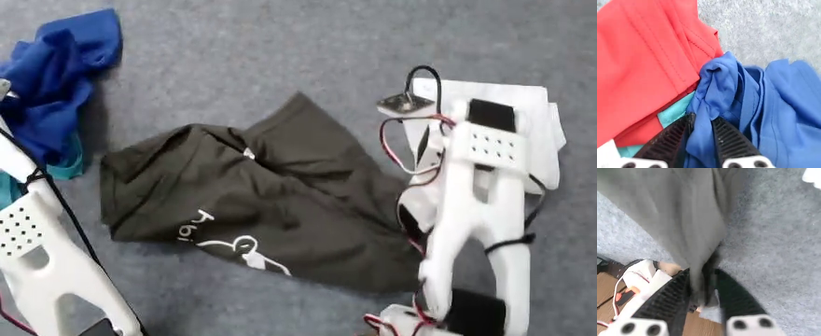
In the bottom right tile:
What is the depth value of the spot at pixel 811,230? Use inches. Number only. 6.3
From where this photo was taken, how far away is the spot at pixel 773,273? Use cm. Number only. 20.2
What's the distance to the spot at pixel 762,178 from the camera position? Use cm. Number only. 14.2
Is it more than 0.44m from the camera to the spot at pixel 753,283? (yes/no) no
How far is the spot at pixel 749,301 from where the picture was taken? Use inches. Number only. 3.7
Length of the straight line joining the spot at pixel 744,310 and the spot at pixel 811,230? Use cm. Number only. 12.5
